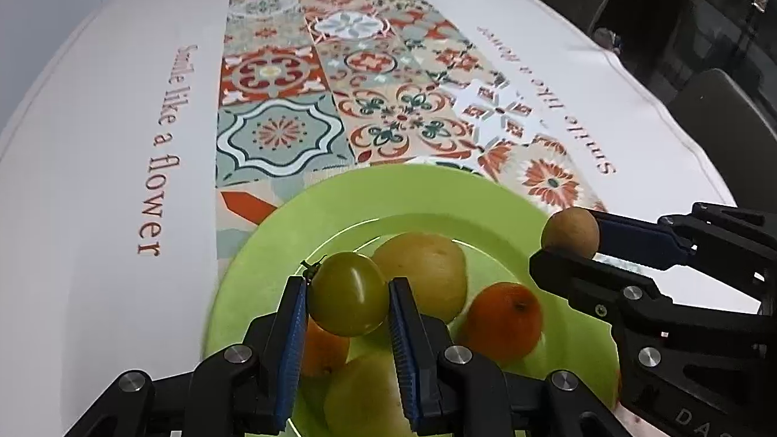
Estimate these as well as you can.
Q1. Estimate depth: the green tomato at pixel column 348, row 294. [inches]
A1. About 4 inches.

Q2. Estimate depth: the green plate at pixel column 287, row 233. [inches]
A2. About 7 inches.

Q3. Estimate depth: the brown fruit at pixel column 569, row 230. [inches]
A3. About 5 inches.

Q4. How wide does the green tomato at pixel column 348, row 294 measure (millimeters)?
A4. About 25 millimeters.

